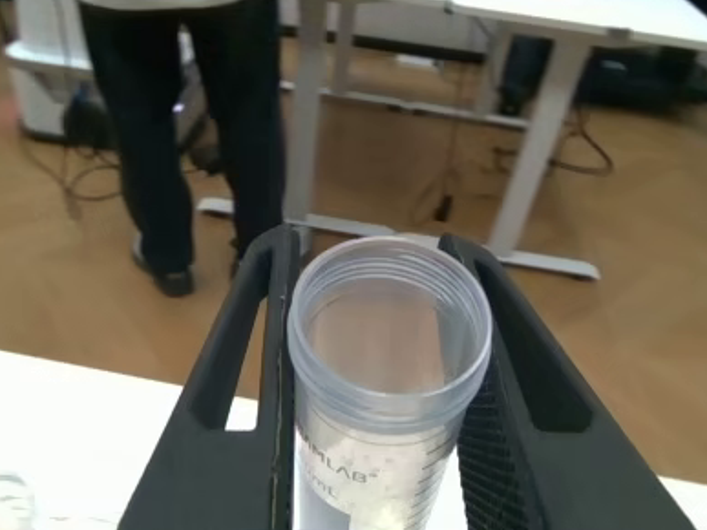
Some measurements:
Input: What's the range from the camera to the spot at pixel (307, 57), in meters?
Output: about 1.470 meters
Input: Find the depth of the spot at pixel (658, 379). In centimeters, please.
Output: about 148.9 centimeters
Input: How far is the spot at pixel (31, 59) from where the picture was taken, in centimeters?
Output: about 180.6 centimeters
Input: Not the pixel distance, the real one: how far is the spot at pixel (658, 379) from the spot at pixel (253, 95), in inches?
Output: about 46.3 inches
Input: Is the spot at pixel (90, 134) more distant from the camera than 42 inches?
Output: yes
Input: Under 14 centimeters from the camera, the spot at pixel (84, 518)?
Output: no
